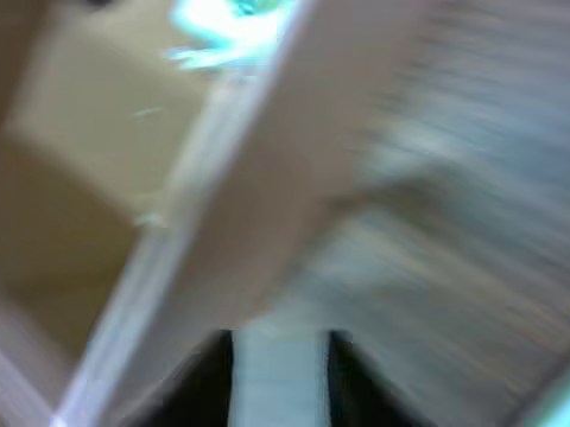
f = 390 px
3D dist the point at (515, 205) to the point at (470, 214) (millimetres) ... 15
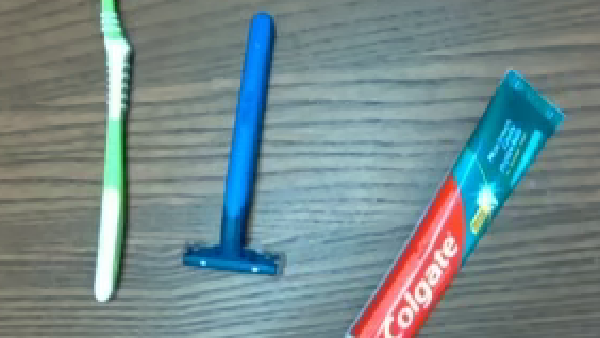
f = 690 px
3D dist the point at (52, 43) to the point at (369, 92) (millimetres) ... 152
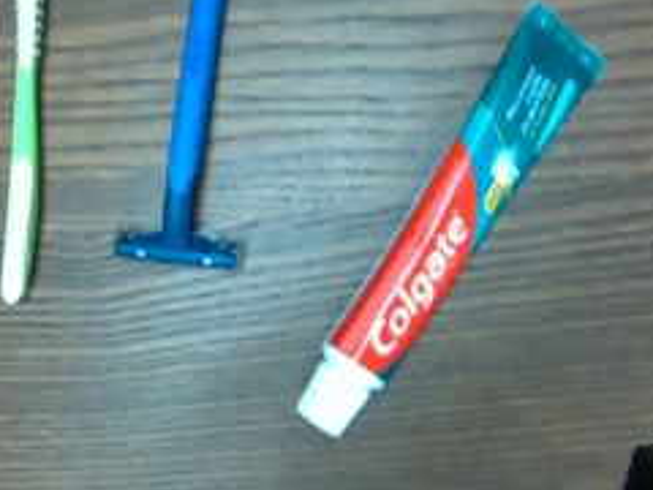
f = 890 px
3D dist the point at (6, 322) to the point at (439, 161) (millimetres) ... 156
